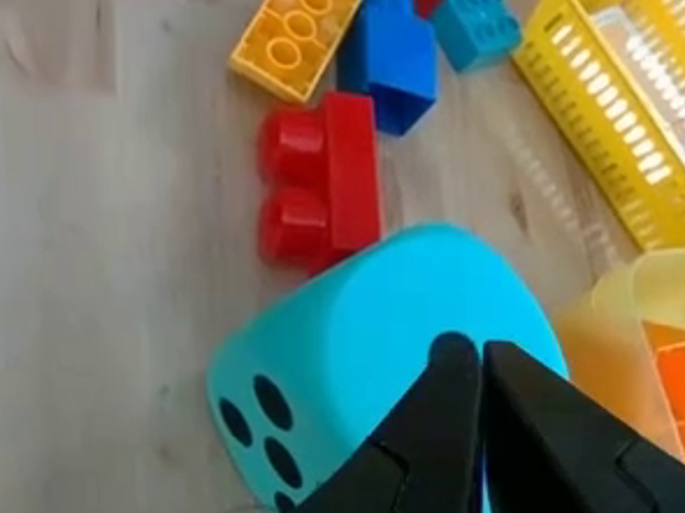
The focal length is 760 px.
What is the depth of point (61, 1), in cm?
27.3
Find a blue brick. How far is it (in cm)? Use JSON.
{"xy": [388, 52], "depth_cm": 30.0}
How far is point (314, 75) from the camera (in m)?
0.292
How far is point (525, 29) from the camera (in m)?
0.361
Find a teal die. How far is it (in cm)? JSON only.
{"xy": [316, 367], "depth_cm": 18.7}
